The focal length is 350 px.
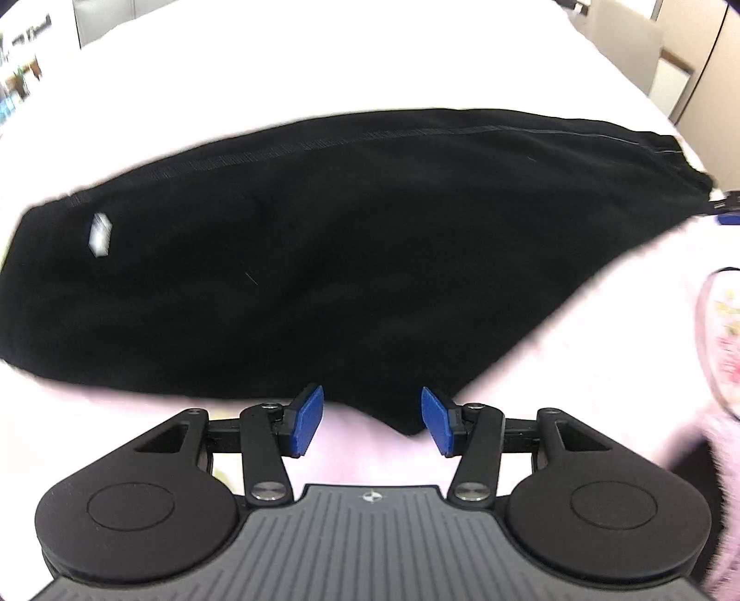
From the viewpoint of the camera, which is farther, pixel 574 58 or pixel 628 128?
pixel 574 58

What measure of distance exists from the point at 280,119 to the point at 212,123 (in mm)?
91

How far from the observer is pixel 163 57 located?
0.469 m

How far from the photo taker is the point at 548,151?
309mm

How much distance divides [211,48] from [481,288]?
676mm

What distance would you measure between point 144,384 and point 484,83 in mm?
532

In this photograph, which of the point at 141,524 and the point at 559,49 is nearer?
the point at 141,524

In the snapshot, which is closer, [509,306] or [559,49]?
[509,306]

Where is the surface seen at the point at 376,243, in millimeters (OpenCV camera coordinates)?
(4, -46, 245)

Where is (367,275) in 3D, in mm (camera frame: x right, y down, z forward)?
(-3, -22, 229)

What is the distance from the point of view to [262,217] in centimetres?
25.0

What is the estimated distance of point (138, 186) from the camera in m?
0.255

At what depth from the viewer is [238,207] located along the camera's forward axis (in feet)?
0.828

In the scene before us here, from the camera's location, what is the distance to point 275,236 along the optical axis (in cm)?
24.2

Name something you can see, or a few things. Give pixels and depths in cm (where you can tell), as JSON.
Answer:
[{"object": "pink bed sheet", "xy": [578, 379], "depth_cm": 19.6}, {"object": "pink fuzzy sleeve", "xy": [728, 462]}, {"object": "small white logo", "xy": [100, 234], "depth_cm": 22.4}]

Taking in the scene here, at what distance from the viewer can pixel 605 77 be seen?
444mm

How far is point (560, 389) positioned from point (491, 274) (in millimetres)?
93

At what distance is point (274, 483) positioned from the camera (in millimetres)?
63
